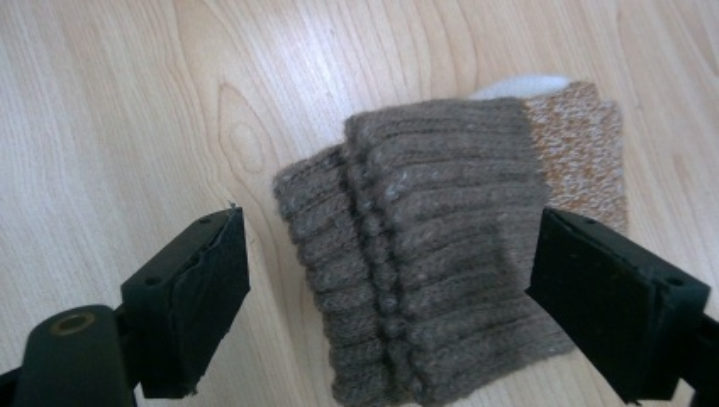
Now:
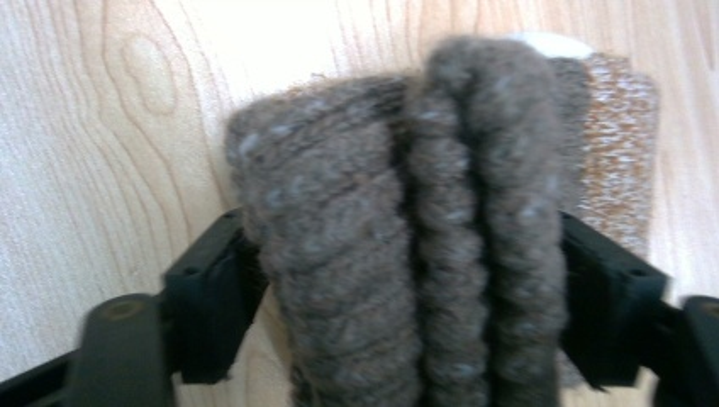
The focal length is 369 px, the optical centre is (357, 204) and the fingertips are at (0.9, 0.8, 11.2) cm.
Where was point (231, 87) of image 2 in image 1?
[299, 149]
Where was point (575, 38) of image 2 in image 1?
[561, 73]
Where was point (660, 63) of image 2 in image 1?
[657, 79]
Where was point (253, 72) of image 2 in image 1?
[312, 136]
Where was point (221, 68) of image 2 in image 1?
[291, 137]
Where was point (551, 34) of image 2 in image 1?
[533, 75]
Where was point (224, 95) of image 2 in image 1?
[294, 155]
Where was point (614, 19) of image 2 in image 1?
[603, 50]
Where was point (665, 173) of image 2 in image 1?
[680, 174]
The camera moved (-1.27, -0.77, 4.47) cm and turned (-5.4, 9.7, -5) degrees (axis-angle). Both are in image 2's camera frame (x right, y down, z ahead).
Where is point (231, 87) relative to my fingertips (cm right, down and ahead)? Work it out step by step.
Match in image 1: (299, 149)
Lens distortion: small
Corrected for the turn = (299, 149) rotated by (5.4, -9.7, 5) degrees = (238, 102)
Shift in y = 102 - 87 = 15 px
Pixels from centre = 102 - 204 = -102 px
Depth = (focal length · move down - pixels from centre · move ahead) / shift = (369 · (-0.77) - (-102) · 4.47) / 15 = (-284.13 - (-455.94)) / 15 = 171.81 / 15 = 11.5 cm
Right of the camera = (x - centre x) · depth / focal length = (231 - 357) · 11.5 / 369 = -3.9 cm
Down from the camera = (y - centre y) · depth / focal length = (87 - 204) · 11.5 / 369 = -3.6 cm
Offset = (right, down, depth) - fingertips = (-3.9, -3.6, 11.5) - (0.9, 0.8, 11.2) = (-4.8, -4.4, 0.3) cm
Would the fingertips close on that exact spot? no
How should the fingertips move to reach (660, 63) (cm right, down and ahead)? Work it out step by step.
Match in image 1: (657, 79)
Lens distortion: small
Corrected for the turn = (657, 79) rotated by (5.4, -9.7, 5) degrees = (582, 78)
Shift in x = 582 - 660 = -78 px
Pixels from centre = 582 - 357 = 225 px
Depth = (focal length · move right - pixels from centre · move ahead) / shift = (369 · (-1.27) - 225 · 4.47) / (-78) = (-468.63 - 1005.75) / (-78) = -1474.38 / (-78) = 18.9 cm
Right of the camera = (x - centre x) · depth / focal length = (660 - 357) · 18.9 / 369 = 15.5 cm
Down from the camera = (y - centre y) · depth / focal length = (63 - 204) · 18.9 / 369 = -7.2 cm
Offset = (right, down, depth) - fingertips = (15.5, -7.2, 18.9) - (0.9, 0.8, 11.2) = (14.6, -8.0, 7.7) cm
Would the fingertips close on that exact spot? no
